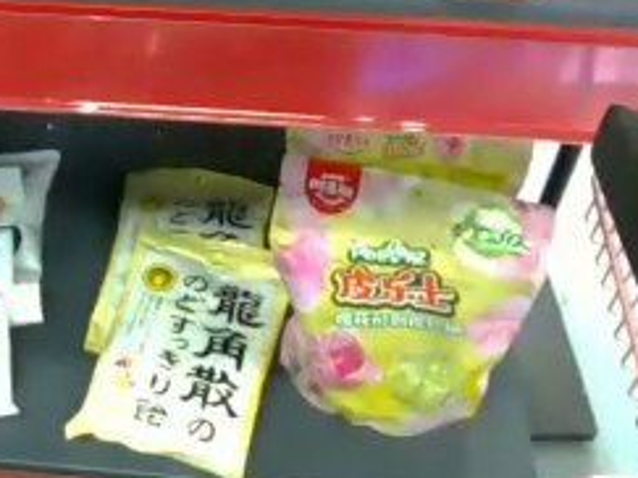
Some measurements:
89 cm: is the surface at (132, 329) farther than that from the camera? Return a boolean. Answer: False
